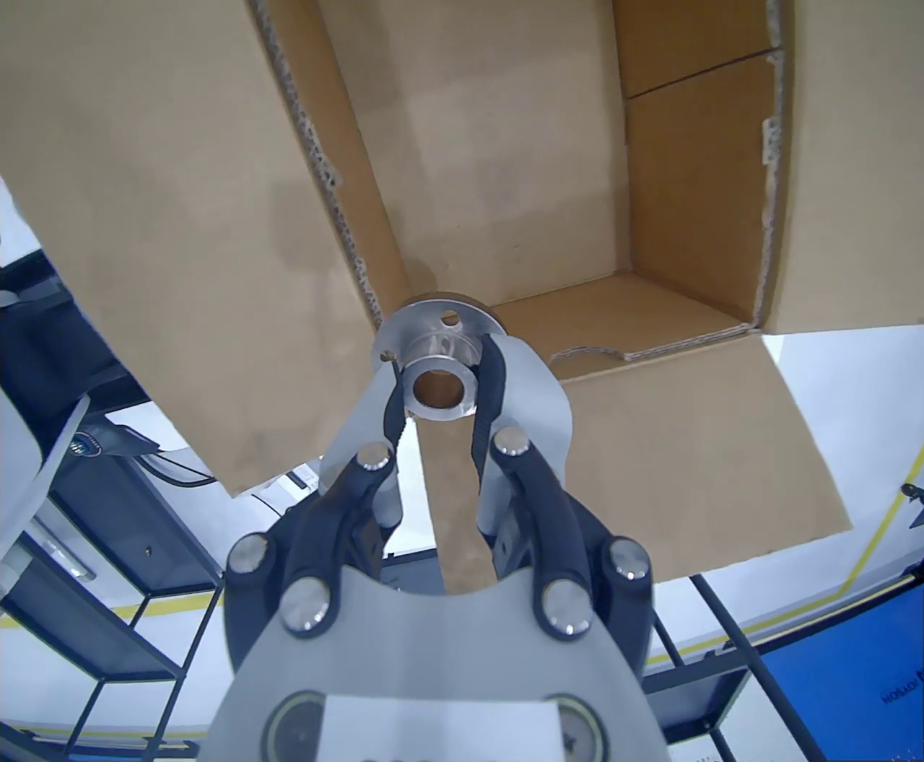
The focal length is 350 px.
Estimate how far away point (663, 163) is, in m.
0.248
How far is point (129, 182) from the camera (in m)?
0.139
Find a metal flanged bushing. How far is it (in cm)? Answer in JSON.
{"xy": [434, 334], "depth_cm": 12.4}
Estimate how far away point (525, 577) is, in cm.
6.3
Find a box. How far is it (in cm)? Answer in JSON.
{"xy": [665, 194], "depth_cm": 25.7}
